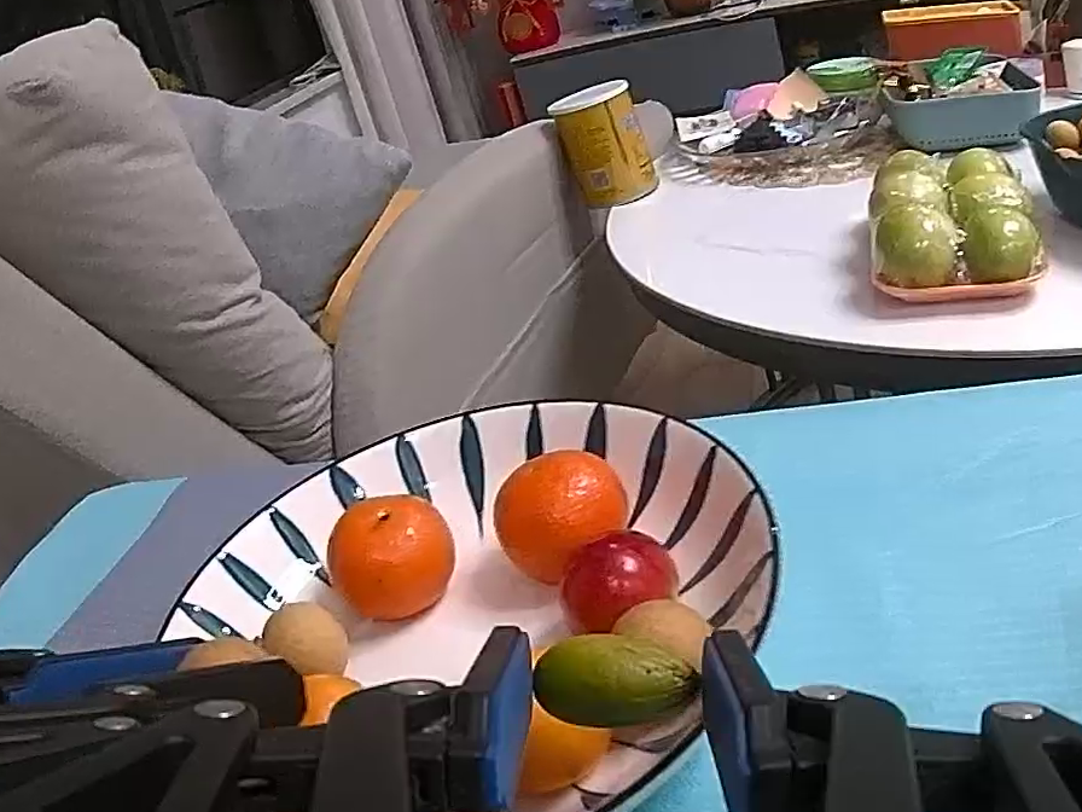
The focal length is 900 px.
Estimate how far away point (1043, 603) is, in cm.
22.0
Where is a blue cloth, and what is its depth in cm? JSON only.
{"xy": [1011, 539], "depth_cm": 24.2}
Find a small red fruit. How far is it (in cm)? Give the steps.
Location: (621, 572)
Endpoints: (563, 607), (665, 551)
Apparent size = √((665 − 563)² + (607 − 551)²) = 116 px
Physical size ≈ 3.0 cm
Distance from the camera = focal length × physical size ÷ apparent size = 900 × 3.0 ÷ 116 = 23.3 cm
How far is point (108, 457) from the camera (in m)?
0.502
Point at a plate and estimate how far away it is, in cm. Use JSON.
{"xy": [696, 496], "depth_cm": 25.8}
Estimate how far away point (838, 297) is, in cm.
63.0
